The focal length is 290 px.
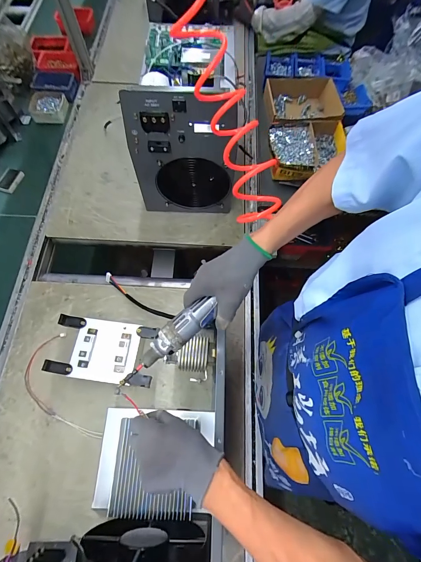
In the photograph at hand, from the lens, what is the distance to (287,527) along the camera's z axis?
1.109 ft

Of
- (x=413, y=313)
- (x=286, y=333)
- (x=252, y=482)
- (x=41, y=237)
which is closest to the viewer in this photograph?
(x=413, y=313)

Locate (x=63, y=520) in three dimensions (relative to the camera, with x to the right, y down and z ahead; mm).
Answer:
(-308, 500, 606)

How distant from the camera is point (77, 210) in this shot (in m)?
0.897

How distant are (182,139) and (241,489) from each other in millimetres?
653

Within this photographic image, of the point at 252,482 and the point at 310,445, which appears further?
the point at 252,482

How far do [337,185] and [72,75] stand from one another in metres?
1.103

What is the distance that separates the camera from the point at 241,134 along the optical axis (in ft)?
1.495

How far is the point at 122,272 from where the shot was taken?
4.692 ft

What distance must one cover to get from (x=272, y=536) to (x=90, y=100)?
51.09 inches

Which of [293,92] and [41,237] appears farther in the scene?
[293,92]

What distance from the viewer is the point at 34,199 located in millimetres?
936

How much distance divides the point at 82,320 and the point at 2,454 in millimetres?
336

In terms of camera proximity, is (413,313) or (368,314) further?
(368,314)

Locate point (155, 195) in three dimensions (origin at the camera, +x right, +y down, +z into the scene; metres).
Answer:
(-0.161, -0.248, 0.843)

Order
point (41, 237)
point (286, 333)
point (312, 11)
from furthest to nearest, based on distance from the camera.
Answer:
point (312, 11), point (41, 237), point (286, 333)

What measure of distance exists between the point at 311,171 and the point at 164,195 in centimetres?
46.2

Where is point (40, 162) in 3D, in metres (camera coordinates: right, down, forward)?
(-0.575, -0.400, 0.980)

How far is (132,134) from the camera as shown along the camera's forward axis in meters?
0.641

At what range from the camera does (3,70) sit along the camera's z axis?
0.982 metres

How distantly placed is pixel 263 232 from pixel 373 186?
143 millimetres

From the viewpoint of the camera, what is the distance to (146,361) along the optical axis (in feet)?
1.406

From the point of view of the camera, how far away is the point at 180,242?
0.881 metres
